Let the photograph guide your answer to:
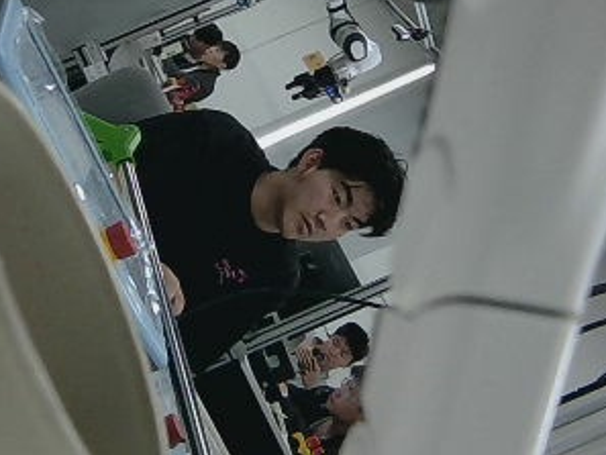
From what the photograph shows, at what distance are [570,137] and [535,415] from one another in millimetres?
26

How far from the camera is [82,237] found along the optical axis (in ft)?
0.55

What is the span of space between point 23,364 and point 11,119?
5.2cm

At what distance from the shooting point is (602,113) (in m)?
0.08

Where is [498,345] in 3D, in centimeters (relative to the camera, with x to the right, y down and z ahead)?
(1.7, 1.0, 8.6)

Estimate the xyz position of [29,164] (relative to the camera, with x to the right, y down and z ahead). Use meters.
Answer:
(-0.047, -0.011, 0.158)

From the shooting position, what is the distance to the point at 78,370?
166mm

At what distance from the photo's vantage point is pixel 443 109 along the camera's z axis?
8.3 cm

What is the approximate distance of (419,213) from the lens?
0.287 ft

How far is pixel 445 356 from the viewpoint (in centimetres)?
8.7

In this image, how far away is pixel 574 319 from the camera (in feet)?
0.28

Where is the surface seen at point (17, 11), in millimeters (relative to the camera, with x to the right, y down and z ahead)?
(-242, -183, 771)

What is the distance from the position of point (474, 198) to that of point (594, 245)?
0.01 metres

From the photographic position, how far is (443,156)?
0.08 m

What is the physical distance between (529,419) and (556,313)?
1.0cm

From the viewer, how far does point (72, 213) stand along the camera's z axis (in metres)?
0.17
